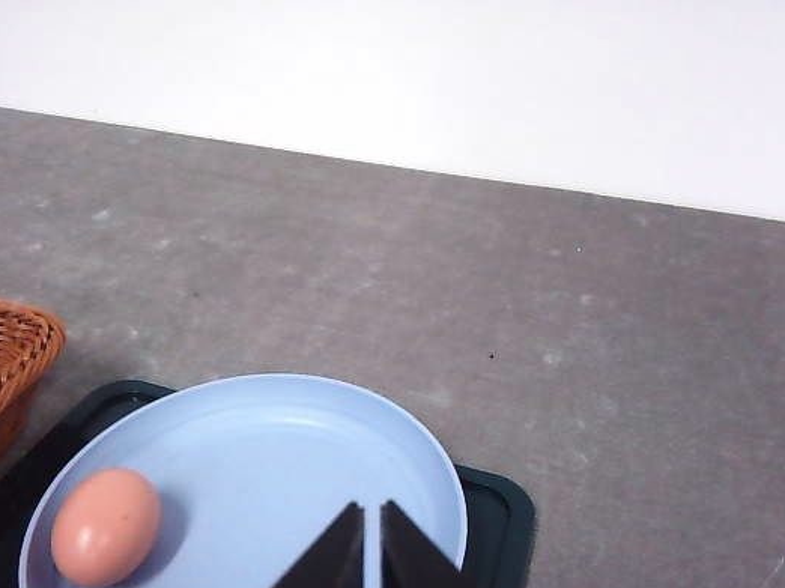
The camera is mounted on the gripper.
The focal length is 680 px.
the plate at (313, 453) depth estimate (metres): 0.373
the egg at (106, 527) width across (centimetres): 4.3
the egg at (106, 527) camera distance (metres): 0.290
